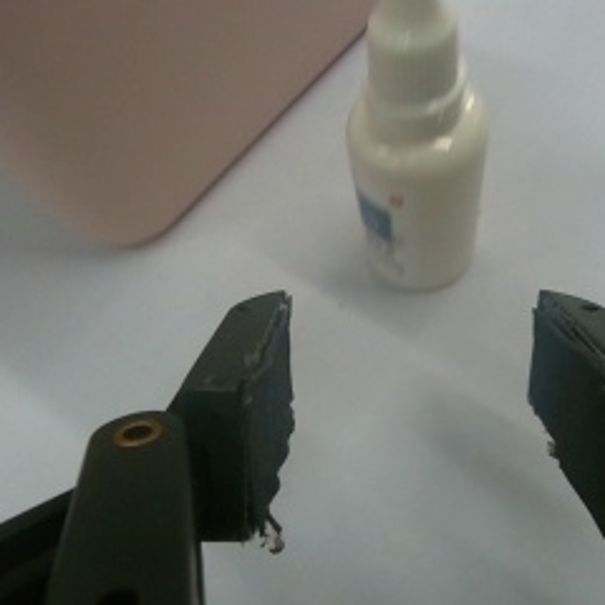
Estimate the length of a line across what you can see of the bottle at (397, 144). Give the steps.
Real size ≈ 2.9 cm
Edge pixels: (346, 144), (487, 144)
Size in pixels = 487 − 346 = 141 px
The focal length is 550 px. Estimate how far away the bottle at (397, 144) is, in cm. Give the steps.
Depth = focal length × real size ÷ size in pixels = 550 × 2.9 ÷ 141 = 11.3 cm
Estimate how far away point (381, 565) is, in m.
0.13
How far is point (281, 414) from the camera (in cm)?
8.7
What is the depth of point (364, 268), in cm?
16.1
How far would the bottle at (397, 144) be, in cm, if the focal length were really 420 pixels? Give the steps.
Depth = focal length × real size ÷ size in pixels = 420 × 2.9 ÷ 141 = 8.6 cm
